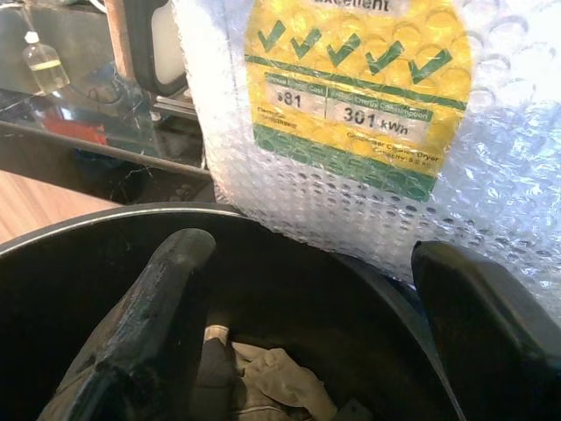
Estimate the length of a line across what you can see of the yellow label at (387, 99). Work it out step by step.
Actual span ≈ 8.9 cm
Endpoints: (251, 99), (467, 99)
Apparent span = 467 - 251 = 216 px
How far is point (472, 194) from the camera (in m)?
0.137
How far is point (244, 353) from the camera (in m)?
0.298
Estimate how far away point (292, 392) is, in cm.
27.1
